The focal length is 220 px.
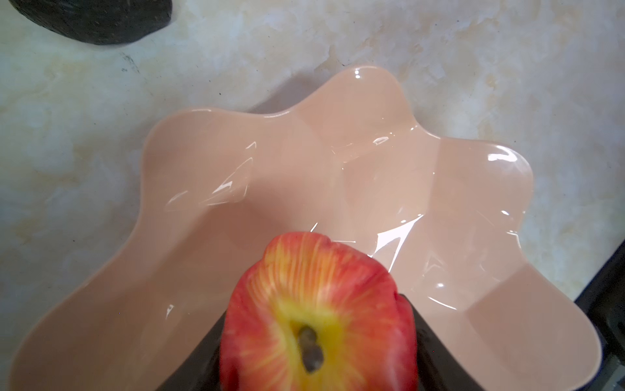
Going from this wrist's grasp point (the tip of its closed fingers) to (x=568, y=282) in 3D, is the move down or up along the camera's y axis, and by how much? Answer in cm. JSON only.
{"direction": "down", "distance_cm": 3.0}

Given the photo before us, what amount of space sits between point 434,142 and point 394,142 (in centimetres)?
2.4

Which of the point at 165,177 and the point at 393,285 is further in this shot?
the point at 165,177

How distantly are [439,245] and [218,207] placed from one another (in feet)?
0.481

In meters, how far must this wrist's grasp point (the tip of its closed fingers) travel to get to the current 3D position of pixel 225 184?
0.076

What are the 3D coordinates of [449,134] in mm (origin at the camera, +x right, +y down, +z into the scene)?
(117, -43, 193)

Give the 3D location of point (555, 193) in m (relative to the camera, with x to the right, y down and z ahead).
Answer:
(0.222, 0.006, 0.203)

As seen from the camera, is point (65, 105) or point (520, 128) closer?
point (65, 105)

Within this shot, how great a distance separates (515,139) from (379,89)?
176 millimetres

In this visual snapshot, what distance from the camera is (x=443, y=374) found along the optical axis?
0.061 meters

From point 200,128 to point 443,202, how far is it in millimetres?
151

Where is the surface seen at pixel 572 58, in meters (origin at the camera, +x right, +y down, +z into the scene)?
(0.266, -0.124, 0.226)

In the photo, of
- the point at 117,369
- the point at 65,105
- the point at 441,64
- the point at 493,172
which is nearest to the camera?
the point at 117,369

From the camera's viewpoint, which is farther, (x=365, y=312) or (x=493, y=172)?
(x=493, y=172)

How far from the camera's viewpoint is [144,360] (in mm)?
106

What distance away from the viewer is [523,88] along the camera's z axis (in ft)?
0.693

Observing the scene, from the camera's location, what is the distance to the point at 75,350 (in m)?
0.087

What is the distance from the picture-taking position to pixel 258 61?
0.569 ft

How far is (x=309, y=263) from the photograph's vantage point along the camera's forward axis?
6.7 centimetres

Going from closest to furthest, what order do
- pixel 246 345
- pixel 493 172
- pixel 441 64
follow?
pixel 246 345, pixel 493 172, pixel 441 64

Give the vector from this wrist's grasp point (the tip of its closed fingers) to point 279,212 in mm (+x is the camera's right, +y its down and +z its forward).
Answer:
(-24, -35, 51)

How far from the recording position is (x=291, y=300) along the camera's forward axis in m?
0.065

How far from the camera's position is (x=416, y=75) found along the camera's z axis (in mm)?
194

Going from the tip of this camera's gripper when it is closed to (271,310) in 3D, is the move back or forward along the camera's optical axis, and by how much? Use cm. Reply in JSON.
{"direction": "back", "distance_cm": 3.1}

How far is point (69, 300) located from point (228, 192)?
0.072 meters

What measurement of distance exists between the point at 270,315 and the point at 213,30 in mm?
196

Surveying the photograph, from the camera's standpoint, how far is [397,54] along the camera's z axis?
19.4 cm
